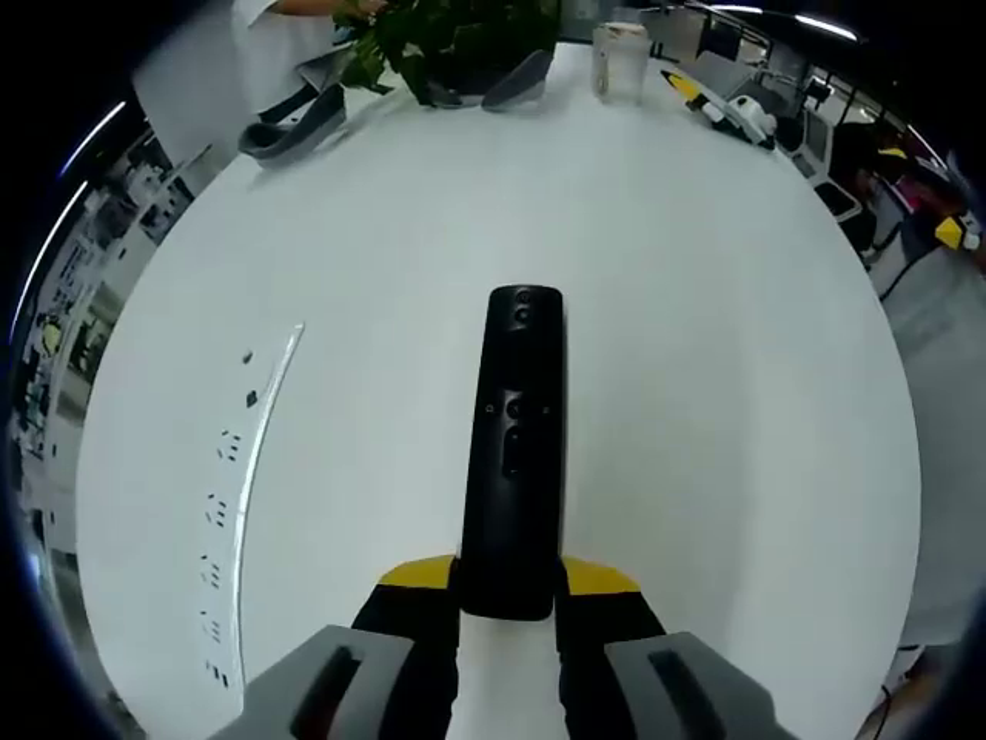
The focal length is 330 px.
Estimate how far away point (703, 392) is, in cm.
15.7
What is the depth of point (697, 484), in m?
0.140
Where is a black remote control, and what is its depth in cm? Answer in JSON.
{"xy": [512, 524], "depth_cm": 11.4}
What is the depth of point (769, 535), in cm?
12.6
